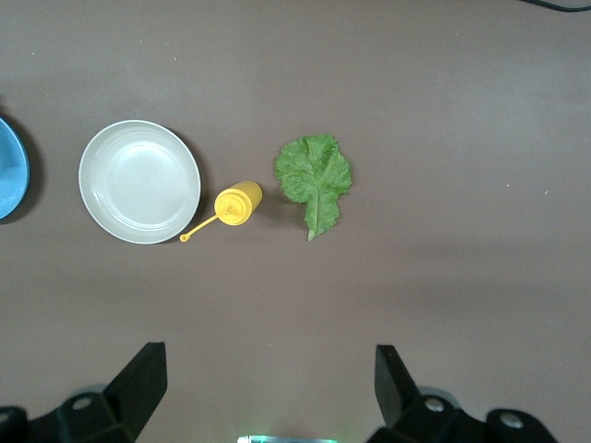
Would a small leftward shift of the gripper, as seen by the wrist camera, take it away from or toward the yellow squeeze bottle near (235, 205)?
A. toward
B. away from
A
As the wrist camera sees it, which direction, left or right, brings the gripper toward contact with the yellow squeeze bottle near (235, 205)?
A. right
B. left
B
